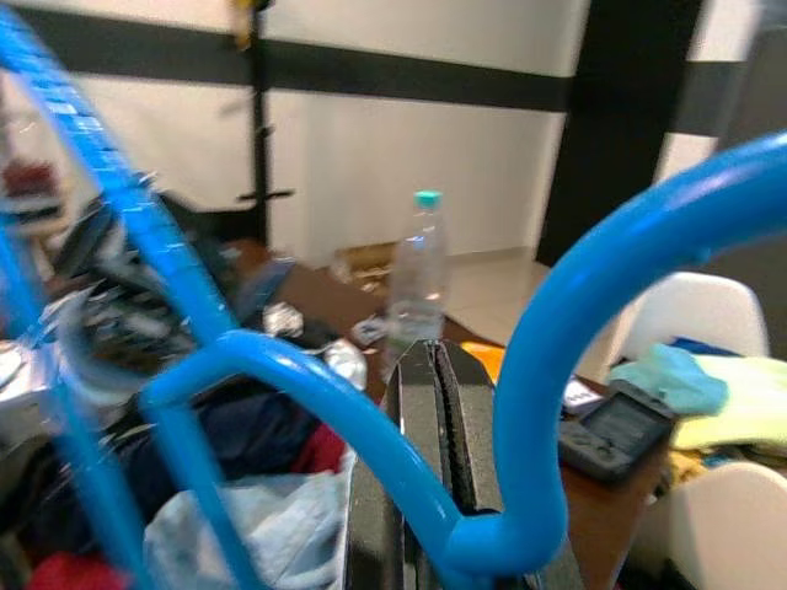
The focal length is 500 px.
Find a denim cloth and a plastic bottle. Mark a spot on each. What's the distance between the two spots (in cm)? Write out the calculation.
Denim cloth: pixel (288, 516), depth: about 33.8 cm
Plastic bottle: pixel (419, 273), depth: about 61.3 cm
Offset across the image: about 20.2 cm
Depth offset = 61.3 - 33.8 = 27.5 cm
Distance = sqrt(offset across the image^2 + depth offset^2) = sqrt(20.2^2 + 27.5^2) = 34.1 cm
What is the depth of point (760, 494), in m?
0.572
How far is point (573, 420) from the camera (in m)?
0.581
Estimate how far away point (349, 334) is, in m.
0.770
